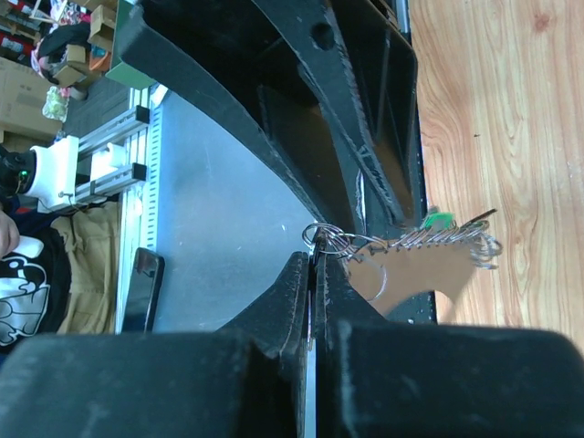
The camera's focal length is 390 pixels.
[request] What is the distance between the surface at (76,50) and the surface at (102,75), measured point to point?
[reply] 0.237 metres
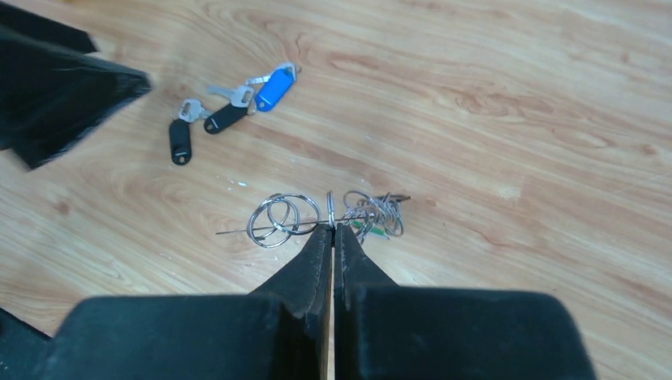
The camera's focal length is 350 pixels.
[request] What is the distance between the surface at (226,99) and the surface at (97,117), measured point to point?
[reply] 0.156 metres
